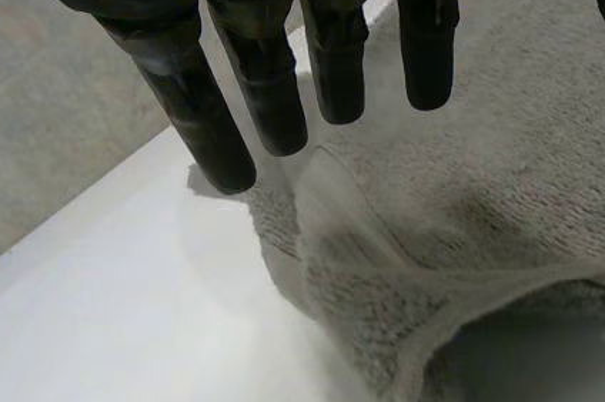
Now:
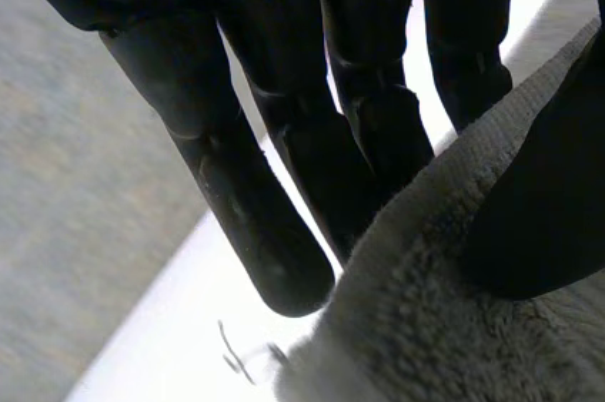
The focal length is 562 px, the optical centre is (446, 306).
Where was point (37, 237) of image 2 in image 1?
out of view
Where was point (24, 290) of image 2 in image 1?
out of view
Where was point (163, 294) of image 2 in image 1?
[107, 186]
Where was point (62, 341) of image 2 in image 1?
[0, 206]
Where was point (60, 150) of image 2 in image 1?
[38, 21]
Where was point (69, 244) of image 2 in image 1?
[28, 114]
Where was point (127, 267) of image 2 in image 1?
[82, 153]
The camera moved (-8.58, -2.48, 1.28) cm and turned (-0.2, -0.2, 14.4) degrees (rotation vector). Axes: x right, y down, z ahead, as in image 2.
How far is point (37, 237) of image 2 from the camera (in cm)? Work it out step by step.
Match in image 1: out of view, so can't triangulate
Estimated depth ≈ 55.0 cm
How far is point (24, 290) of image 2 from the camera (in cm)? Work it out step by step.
Match in image 1: out of view, so can't triangulate
Estimated depth ≈ 55.9 cm
